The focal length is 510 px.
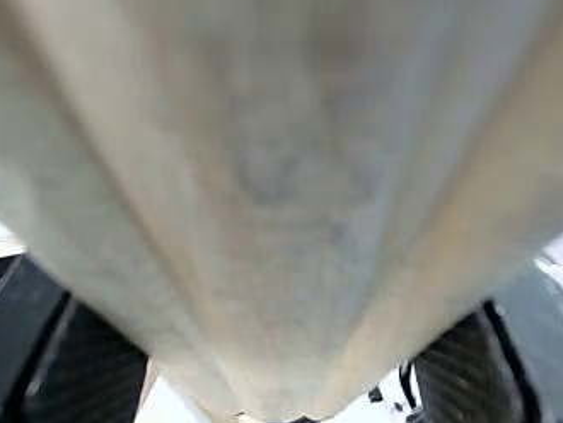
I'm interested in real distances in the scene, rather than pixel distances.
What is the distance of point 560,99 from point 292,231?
1.02 inches

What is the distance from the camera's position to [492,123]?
4.2cm

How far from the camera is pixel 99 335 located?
0.068 meters

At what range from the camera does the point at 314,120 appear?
41mm

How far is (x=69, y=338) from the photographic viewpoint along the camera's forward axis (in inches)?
2.48

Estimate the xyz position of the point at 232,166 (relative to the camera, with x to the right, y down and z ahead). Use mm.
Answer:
(-4, -4, 44)

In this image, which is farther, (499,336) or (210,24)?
(499,336)

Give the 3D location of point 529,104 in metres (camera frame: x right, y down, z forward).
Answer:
(0.020, -0.009, 0.040)

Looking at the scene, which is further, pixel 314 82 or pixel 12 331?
pixel 12 331

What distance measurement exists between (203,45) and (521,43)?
23 millimetres

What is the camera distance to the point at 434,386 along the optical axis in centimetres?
7.6

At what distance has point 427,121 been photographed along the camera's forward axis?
42 millimetres

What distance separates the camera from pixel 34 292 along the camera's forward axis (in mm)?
66

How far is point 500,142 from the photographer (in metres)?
0.043

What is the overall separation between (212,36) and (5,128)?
0.77 inches

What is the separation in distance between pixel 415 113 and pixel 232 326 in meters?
0.039

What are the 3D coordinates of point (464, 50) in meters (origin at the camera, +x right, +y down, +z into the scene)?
(0.014, -0.012, 0.037)

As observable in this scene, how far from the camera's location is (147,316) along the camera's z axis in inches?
2.67

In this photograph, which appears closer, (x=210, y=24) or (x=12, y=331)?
(x=210, y=24)

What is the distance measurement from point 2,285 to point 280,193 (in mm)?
42
